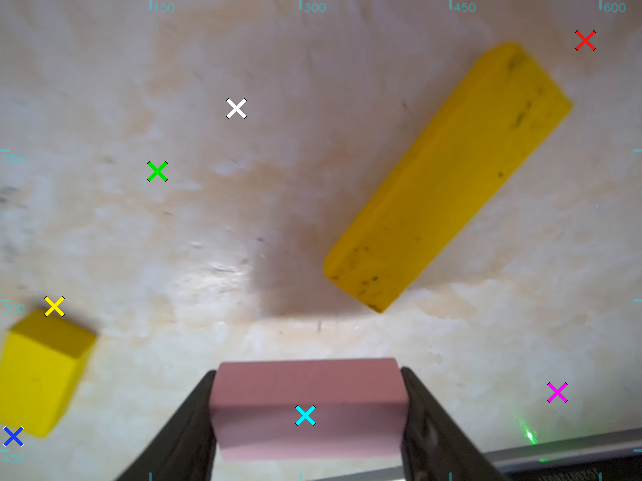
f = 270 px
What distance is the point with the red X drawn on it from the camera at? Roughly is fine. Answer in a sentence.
From the lens, the point with the red X drawn on it is about 10 centimeters away.
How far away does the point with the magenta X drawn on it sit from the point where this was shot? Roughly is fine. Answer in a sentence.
In this image, the depth of the point with the magenta X drawn on it is roughly 16 centimeters.
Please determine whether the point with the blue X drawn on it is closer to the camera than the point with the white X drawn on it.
nope
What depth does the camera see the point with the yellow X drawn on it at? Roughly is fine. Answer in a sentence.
The point with the yellow X drawn on it lies at roughly 12 centimeters from the camera.
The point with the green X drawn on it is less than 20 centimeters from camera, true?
yep
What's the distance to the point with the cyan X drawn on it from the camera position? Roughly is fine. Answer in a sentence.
The range from the camera to the point with the cyan X drawn on it is 8 centimeters.
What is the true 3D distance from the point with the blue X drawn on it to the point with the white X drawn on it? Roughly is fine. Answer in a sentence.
The Euclidean distance from the point with the blue X drawn on it to the point with the white X drawn on it measures 22 centimeters.
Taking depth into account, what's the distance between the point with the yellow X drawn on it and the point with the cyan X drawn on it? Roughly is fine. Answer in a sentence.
Measured in 3D, the distance from the point with the yellow X drawn on it to the point with the cyan X drawn on it is 13 centimeters.
